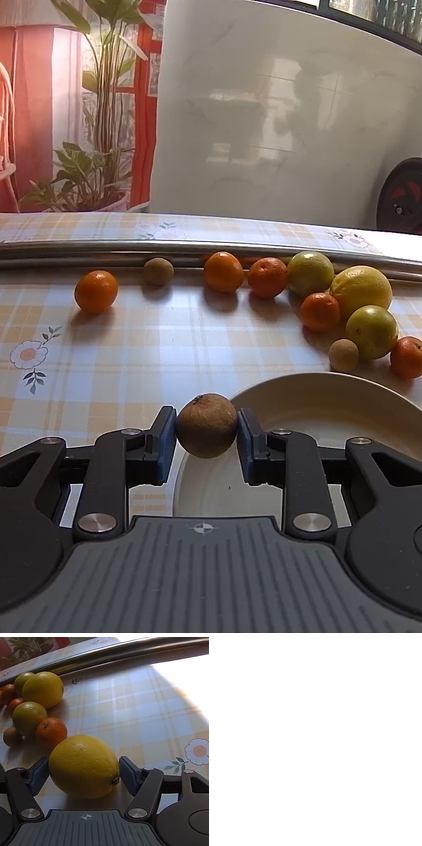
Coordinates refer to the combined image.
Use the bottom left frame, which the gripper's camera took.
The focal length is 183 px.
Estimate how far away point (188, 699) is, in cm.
19.5
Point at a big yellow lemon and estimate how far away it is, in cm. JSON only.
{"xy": [84, 764], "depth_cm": 11.7}
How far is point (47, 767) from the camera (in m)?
0.13
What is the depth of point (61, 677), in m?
0.33
